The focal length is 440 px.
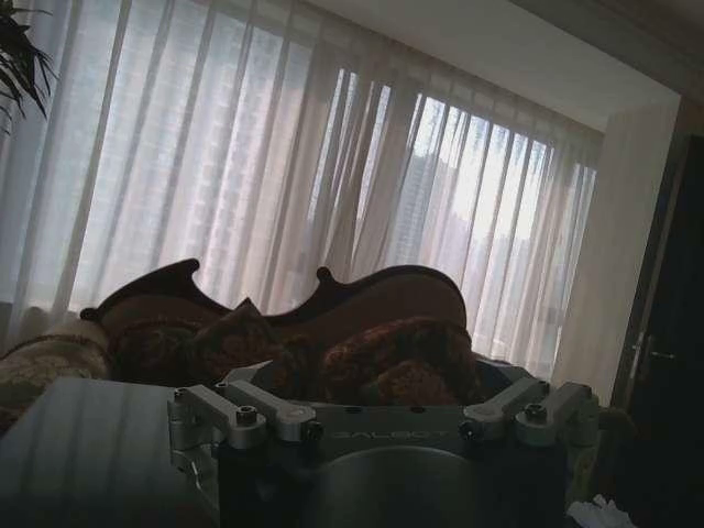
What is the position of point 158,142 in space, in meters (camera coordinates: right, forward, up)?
(-0.975, 2.160, 0.634)

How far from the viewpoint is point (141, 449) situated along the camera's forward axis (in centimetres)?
40.4

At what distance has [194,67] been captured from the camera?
2185 millimetres

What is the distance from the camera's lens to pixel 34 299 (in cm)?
203.3

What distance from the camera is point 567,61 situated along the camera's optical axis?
2117mm

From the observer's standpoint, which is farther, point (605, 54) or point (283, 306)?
point (283, 306)

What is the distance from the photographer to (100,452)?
1.264ft

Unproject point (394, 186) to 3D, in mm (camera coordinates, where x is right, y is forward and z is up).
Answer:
(249, 2662, 507)

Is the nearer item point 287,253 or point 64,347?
point 64,347

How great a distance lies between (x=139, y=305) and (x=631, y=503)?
2.463 m

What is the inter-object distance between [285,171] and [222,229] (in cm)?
46.9

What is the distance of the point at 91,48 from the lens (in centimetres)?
202.1

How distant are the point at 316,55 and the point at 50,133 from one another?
1385 mm

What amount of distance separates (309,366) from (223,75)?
157.1 cm

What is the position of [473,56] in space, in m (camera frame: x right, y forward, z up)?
(0.644, 2.321, 1.144)

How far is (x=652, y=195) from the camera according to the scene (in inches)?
87.50

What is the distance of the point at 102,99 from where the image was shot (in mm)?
2055

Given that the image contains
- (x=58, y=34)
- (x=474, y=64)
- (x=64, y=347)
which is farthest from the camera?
(x=474, y=64)

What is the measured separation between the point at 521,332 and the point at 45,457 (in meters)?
3.151

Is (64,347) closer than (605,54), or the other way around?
(64,347)

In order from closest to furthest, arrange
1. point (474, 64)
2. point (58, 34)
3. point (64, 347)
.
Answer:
1. point (64, 347)
2. point (58, 34)
3. point (474, 64)

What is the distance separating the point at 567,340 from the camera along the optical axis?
254.3 centimetres

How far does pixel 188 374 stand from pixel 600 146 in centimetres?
324.5
